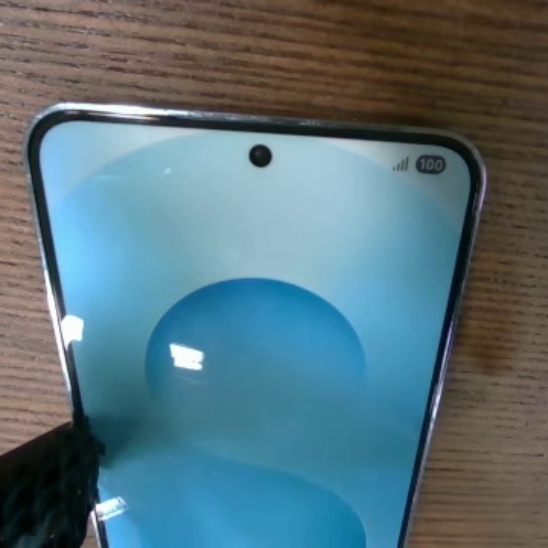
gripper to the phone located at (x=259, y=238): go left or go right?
Should be left.
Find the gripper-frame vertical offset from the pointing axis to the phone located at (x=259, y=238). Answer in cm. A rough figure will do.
It's 4 cm up.
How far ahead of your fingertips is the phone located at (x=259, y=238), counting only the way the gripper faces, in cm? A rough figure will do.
Close to 1 cm.
